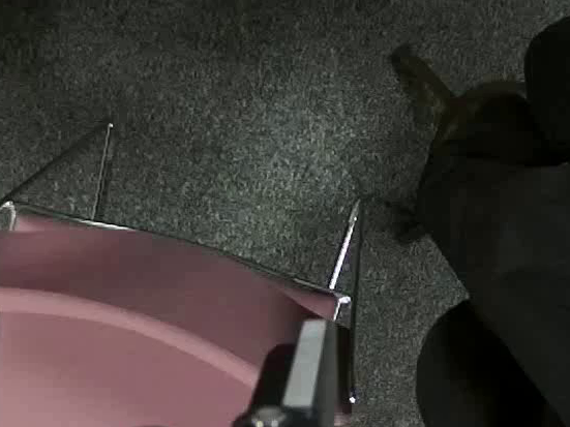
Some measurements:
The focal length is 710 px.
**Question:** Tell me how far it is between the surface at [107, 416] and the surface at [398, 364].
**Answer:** Somewhere around 663 millimeters.

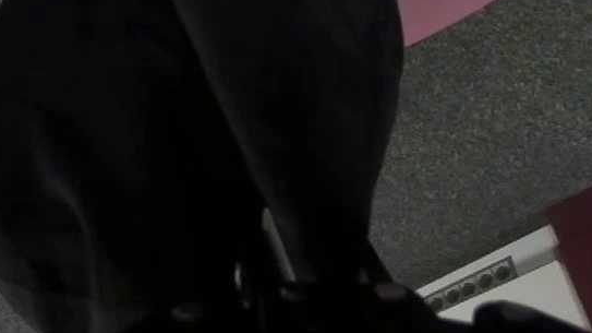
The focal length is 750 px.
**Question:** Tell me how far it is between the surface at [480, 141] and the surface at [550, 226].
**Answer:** Somewhere around 359 millimeters.

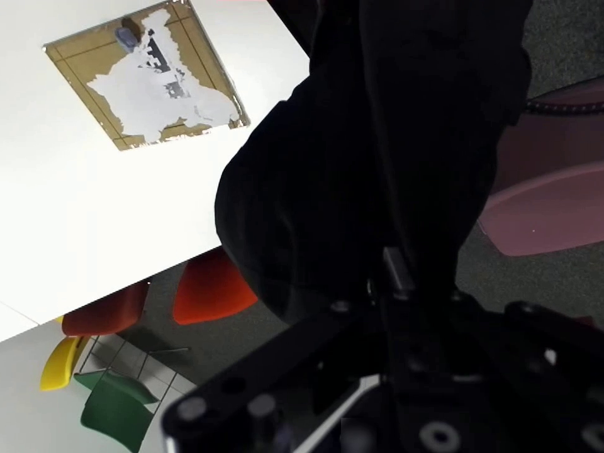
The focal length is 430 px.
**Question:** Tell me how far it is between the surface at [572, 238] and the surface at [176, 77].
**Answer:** Somewhere around 1006 millimeters.

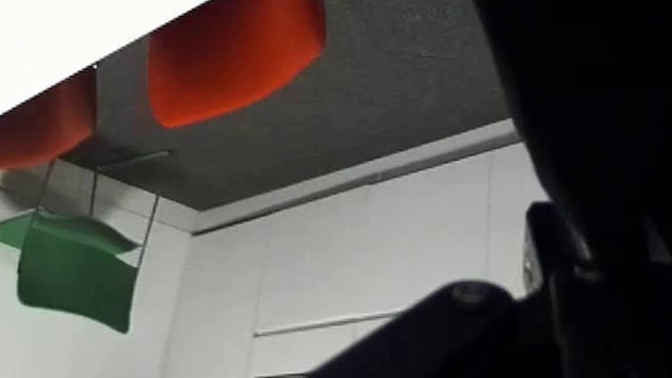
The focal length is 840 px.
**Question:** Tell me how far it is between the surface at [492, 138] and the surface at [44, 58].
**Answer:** Somewhere around 1862 millimeters.

